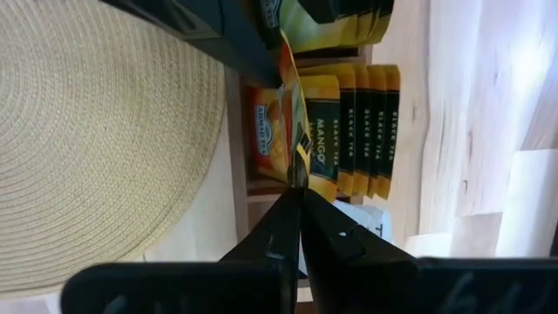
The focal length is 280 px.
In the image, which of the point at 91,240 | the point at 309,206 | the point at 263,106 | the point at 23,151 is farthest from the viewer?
the point at 91,240

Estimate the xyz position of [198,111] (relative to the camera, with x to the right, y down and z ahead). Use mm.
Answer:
(-56, -33, 201)

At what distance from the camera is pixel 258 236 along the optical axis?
0.07 metres

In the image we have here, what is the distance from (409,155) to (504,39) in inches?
4.10

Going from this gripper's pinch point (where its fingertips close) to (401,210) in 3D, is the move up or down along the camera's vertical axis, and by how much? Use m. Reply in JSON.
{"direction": "down", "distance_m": 0.026}

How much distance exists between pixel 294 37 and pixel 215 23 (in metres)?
0.08

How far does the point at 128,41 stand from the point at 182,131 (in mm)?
67

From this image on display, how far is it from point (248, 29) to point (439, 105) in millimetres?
178

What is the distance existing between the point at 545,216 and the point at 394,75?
232 mm

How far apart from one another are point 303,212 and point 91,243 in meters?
0.21

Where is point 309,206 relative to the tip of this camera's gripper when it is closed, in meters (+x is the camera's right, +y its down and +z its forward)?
(-0.001, -0.003, -0.018)

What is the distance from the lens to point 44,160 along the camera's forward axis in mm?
203

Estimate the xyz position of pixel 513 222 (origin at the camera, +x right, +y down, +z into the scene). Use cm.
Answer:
(20.7, 5.7, 24.7)

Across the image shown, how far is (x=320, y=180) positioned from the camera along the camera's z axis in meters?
0.16

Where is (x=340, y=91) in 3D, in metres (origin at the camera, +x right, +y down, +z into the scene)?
(0.031, -0.033, 0.140)

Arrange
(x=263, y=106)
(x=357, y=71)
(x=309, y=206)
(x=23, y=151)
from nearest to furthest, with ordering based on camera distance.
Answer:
(x=309, y=206), (x=357, y=71), (x=263, y=106), (x=23, y=151)

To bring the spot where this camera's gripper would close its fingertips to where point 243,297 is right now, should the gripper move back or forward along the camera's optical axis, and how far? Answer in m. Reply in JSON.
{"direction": "back", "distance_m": 0.073}

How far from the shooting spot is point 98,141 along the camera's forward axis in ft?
0.66

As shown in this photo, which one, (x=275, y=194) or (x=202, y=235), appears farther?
(x=202, y=235)

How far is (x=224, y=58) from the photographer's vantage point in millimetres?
100

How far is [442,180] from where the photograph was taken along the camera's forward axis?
23.1 centimetres

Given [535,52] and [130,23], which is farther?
[535,52]

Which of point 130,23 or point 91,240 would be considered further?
point 91,240

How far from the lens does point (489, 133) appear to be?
222 millimetres

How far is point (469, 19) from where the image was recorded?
0.20m

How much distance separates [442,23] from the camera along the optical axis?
0.20m

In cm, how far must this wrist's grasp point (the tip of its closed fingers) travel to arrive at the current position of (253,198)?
7.3
